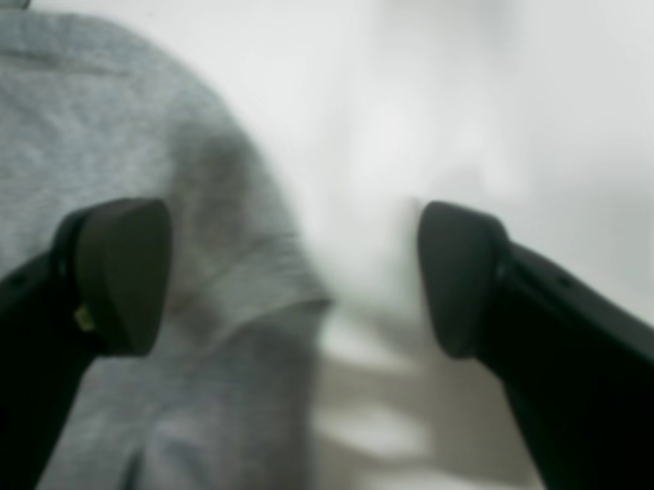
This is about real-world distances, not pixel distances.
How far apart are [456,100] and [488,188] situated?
3.0cm

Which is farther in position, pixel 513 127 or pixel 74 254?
pixel 513 127

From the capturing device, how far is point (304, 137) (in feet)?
0.430

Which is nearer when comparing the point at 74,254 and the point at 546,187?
the point at 74,254

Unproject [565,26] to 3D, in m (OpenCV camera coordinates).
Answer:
(0.072, -0.067, 0.120)

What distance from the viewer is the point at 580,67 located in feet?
0.384

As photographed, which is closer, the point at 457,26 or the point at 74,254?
the point at 74,254

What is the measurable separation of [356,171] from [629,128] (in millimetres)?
77

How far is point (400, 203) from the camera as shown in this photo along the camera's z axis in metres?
0.122

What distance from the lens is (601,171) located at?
0.112 metres

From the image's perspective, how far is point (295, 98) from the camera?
13.4cm

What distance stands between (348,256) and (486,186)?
0.047 meters

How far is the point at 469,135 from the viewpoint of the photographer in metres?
0.120

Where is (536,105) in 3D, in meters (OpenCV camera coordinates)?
(0.062, -0.042, 0.118)

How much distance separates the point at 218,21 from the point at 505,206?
0.419 ft

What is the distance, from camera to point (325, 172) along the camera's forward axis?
5.03 inches

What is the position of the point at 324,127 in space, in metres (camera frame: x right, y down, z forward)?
(-0.001, -0.041, 0.130)

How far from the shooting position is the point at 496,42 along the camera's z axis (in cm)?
12.3

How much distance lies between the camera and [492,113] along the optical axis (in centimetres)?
12.0

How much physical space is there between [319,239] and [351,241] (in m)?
0.011

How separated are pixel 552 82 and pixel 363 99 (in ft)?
0.185
